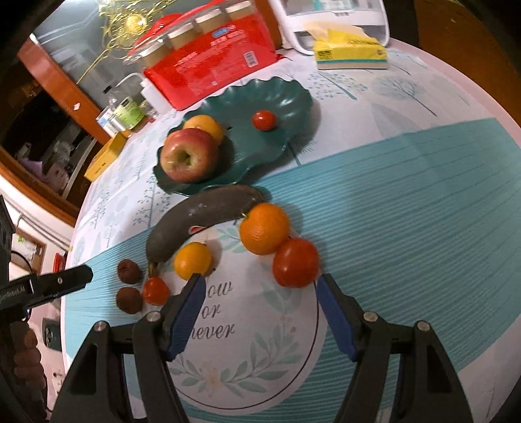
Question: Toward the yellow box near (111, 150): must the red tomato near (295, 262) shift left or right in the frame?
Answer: left

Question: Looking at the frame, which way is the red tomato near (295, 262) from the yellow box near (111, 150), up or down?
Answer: down

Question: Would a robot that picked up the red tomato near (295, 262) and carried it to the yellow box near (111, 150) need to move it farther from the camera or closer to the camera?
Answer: farther

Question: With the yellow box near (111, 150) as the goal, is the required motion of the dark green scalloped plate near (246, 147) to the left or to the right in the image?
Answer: left

